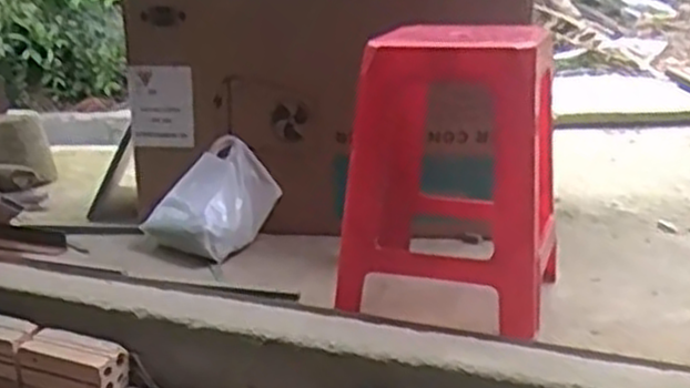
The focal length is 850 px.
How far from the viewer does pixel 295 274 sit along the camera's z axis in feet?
5.64

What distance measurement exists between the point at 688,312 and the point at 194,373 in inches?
33.25

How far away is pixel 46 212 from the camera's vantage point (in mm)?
2142

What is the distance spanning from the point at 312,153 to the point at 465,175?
0.33m

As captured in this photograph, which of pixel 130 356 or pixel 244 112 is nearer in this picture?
pixel 130 356

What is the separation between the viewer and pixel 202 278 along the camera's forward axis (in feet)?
5.34

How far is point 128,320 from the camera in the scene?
1378 millimetres

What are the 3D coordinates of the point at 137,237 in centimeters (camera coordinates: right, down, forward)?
(-45.5, 9.4, 182.5)

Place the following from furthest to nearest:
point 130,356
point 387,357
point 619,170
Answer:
point 619,170, point 130,356, point 387,357

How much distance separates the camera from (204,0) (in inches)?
68.28

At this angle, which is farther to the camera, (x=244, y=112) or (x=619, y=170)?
(x=619, y=170)

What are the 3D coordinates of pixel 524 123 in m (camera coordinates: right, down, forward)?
(0.270, -0.105, 1.355)

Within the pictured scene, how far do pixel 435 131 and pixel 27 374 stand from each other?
0.94 metres

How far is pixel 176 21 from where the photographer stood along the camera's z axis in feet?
5.79

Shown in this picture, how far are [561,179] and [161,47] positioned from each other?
3.465 feet

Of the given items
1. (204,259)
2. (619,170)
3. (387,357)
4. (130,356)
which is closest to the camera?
(387,357)

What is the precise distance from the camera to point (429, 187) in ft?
6.00

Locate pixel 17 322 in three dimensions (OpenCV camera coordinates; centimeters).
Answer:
(-56.4, 21.8, 140.5)

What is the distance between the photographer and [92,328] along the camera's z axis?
4.551 ft

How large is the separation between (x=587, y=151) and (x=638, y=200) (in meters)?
0.41

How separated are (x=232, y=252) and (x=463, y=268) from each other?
534mm

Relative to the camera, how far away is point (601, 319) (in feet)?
4.85
